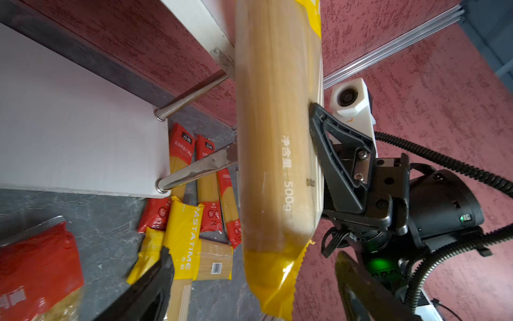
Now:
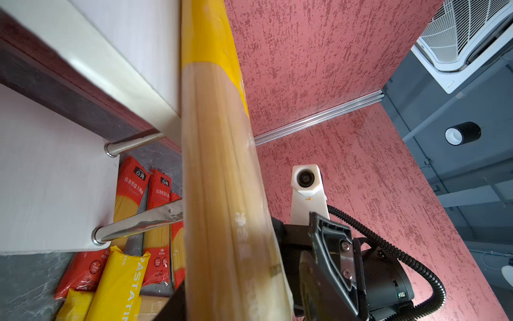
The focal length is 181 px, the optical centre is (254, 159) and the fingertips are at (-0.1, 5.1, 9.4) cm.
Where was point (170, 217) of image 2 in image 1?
[215, 166]
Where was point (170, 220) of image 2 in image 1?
[215, 168]
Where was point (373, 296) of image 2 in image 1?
[426, 221]
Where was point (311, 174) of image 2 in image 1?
[355, 92]
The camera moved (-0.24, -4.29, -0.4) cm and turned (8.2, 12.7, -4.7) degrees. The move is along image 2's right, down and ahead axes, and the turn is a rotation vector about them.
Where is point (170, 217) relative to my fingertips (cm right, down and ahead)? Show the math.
Same point in image 1: (215, 166)
Lens distortion: small, but non-square pixels can throw off triangulation
Depth by eye ≈ 29.2 cm
Right of the camera ≈ -13.6 cm
Down from the camera ≈ 8.8 cm
Offset = (right, down, depth) - fingertips = (-13.6, 8.8, 29.2) - (-0.1, 5.1, 9.4) = (-13.5, 3.7, 19.8) cm
If I closed now, would that point be between the fingertips? no
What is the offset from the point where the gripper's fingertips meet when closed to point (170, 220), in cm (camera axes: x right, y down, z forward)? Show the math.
Same point in image 1: (215, 168)
Lens distortion: small, but non-square pixels can throw off triangulation
Depth by eye ≈ 29.3 cm
Right of the camera ≈ -13.7 cm
Down from the camera ≈ 9.2 cm
Offset = (right, down, depth) - fingertips = (-13.7, 9.2, 29.3) - (-0.1, 5.1, 9.4) = (-13.6, 4.1, 19.9) cm
If I closed now, would that point be between the fingertips? no
